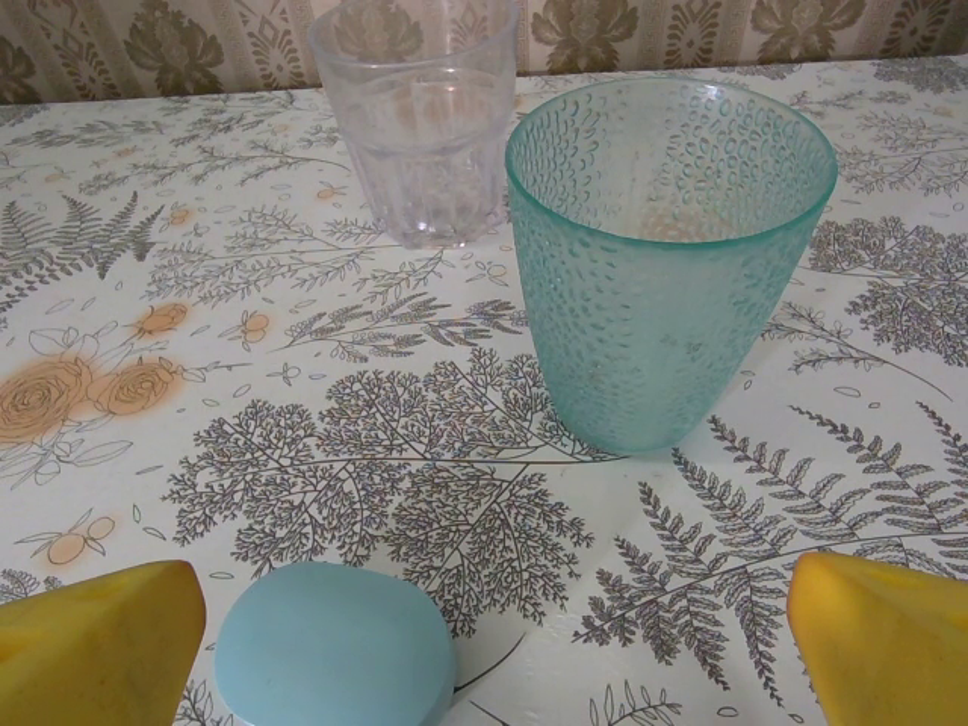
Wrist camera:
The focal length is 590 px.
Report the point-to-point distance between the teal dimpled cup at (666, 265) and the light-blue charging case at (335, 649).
11.6 centimetres
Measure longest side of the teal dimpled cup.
10.2 centimetres
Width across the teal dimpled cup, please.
7.0 centimetres
